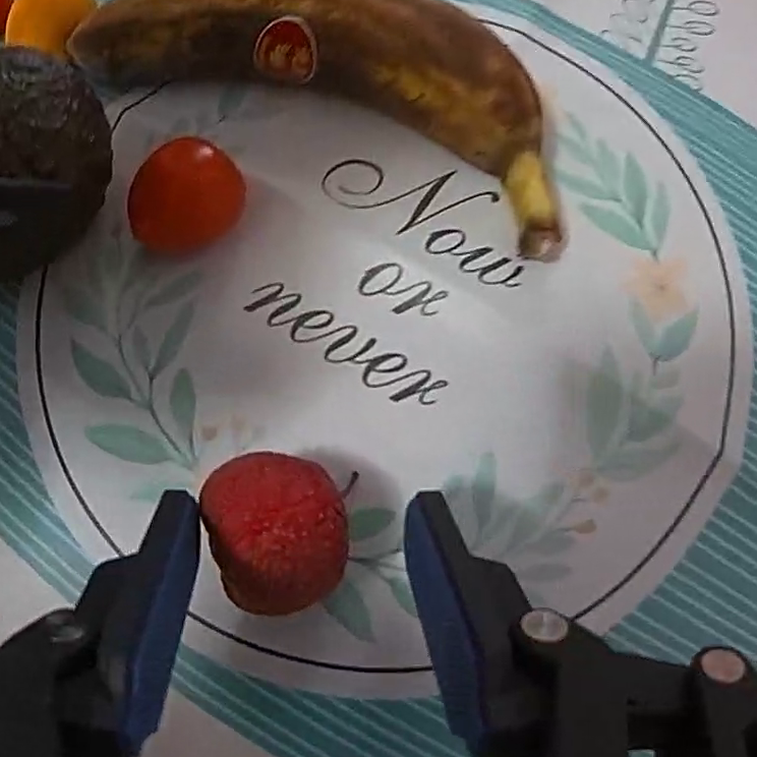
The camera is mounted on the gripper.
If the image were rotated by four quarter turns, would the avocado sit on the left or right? Left
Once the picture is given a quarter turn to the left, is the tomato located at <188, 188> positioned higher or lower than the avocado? Higher
